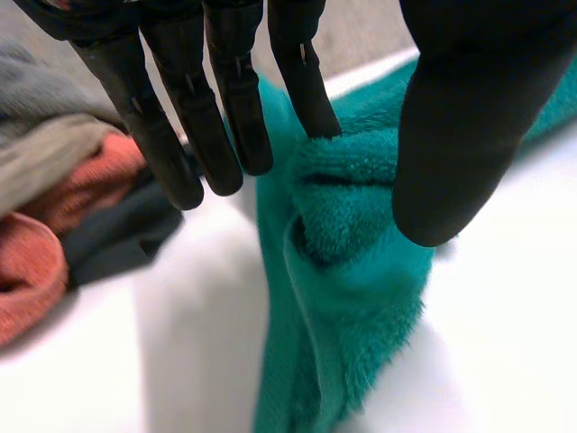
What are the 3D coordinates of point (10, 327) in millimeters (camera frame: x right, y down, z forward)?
(-142, 55, 179)

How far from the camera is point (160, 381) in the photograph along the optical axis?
149mm

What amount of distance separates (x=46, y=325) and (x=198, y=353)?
11.1 cm

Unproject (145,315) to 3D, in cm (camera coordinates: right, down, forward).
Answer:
(-7.8, 5.2, 19.1)

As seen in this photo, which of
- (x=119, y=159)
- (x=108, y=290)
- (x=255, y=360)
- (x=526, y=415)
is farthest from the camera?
(x=119, y=159)

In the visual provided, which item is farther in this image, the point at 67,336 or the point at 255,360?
the point at 67,336

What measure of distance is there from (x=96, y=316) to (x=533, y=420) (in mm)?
209

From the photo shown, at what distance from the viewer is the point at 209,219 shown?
27.2cm

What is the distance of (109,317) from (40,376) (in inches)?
1.56

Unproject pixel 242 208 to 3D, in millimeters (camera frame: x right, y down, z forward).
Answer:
(-36, -8, 274)

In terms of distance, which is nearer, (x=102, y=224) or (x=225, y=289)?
(x=225, y=289)

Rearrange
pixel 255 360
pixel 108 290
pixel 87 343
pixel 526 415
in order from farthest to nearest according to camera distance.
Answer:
1. pixel 108 290
2. pixel 87 343
3. pixel 255 360
4. pixel 526 415

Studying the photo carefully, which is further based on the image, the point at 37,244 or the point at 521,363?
the point at 37,244

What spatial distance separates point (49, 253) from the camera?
210mm

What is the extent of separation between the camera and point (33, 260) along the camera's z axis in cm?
20.8

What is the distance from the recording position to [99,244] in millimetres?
240

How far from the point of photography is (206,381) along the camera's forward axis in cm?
14.3

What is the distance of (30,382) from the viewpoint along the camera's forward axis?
0.170 m

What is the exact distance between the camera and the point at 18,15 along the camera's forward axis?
497 mm

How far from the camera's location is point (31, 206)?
23.7cm

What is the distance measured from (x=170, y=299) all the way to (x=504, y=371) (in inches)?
6.29

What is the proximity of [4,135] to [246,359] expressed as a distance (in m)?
0.260

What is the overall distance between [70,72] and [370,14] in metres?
0.583
